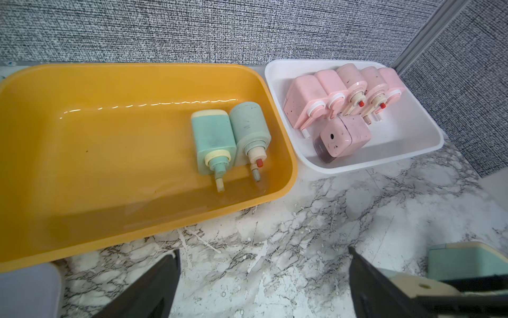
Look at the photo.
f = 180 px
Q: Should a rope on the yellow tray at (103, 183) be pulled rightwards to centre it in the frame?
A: yes
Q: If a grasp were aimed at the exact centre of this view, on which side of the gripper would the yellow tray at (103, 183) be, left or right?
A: left
